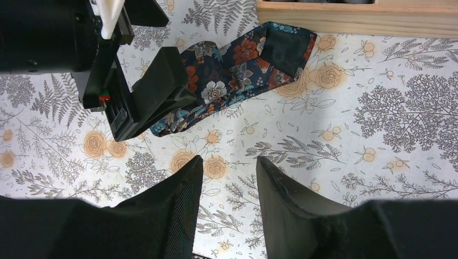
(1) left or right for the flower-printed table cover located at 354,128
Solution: right
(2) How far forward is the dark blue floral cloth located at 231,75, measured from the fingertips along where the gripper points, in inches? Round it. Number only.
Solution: 5
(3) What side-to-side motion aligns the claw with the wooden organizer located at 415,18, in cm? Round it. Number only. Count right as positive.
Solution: +17
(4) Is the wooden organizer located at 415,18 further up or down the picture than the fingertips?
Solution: up
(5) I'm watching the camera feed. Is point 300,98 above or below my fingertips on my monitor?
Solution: above
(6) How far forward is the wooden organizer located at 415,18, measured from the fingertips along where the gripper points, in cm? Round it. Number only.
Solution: 13
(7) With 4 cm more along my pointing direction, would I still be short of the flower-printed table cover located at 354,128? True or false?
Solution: true
